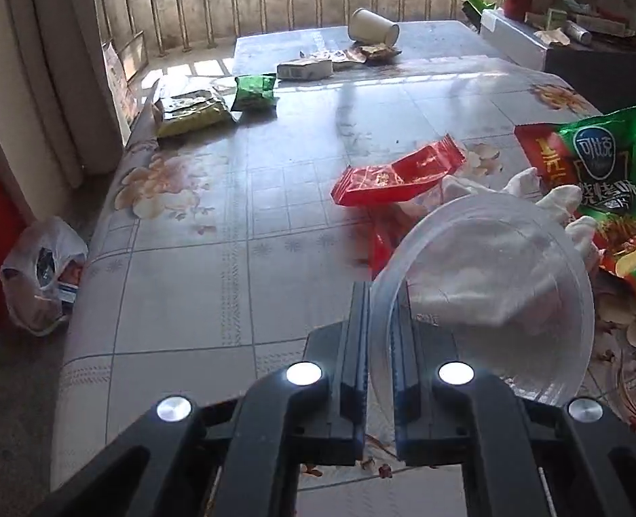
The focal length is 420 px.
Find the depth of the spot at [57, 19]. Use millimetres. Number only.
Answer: 841
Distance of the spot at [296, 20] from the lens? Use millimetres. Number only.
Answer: 1954
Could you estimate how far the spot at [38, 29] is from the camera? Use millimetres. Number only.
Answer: 847
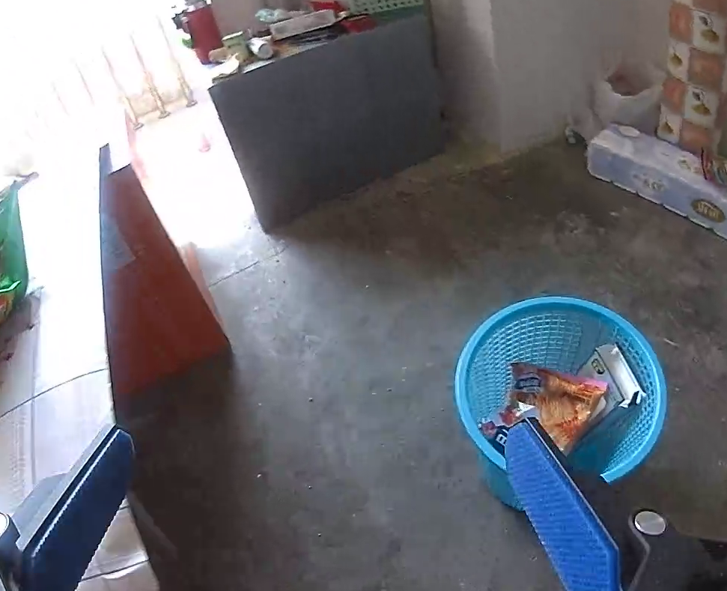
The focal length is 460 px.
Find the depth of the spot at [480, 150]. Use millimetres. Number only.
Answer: 1249
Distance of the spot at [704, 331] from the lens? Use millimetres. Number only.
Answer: 710
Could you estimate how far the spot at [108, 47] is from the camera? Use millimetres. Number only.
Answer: 1672
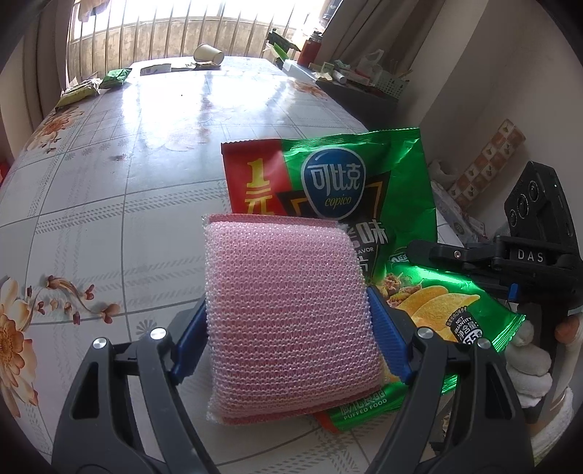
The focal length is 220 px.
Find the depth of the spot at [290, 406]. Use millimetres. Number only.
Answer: 72
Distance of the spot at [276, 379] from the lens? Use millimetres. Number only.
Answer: 75
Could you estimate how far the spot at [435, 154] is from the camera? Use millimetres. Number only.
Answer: 1294
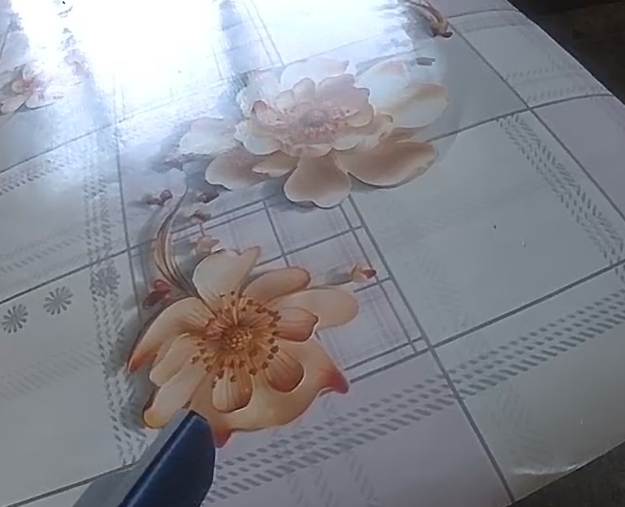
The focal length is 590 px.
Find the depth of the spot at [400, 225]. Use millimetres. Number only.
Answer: 237
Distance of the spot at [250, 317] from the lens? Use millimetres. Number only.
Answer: 223
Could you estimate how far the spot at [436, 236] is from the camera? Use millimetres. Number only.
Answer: 231
